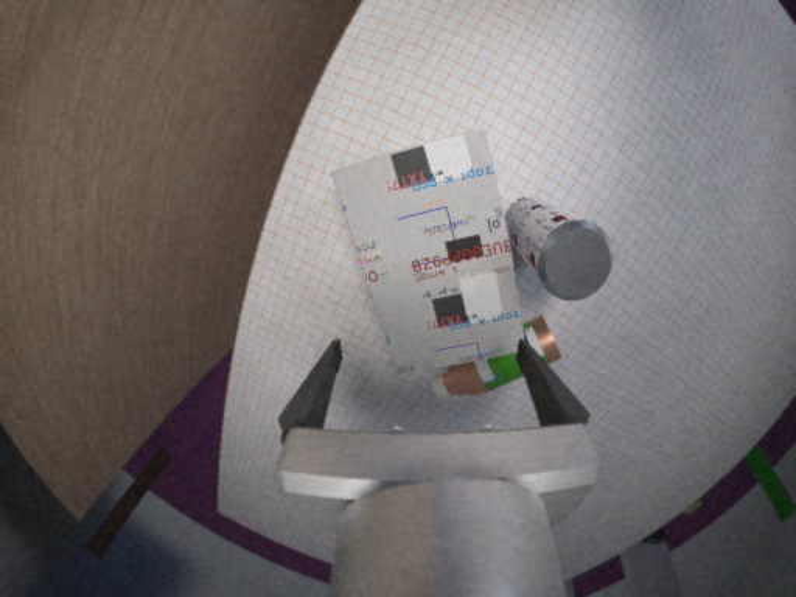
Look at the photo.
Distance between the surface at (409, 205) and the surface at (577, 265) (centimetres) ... 13
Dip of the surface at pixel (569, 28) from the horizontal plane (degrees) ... 0
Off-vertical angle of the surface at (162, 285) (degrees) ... 0
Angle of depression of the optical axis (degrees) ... 65
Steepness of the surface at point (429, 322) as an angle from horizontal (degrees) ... 0
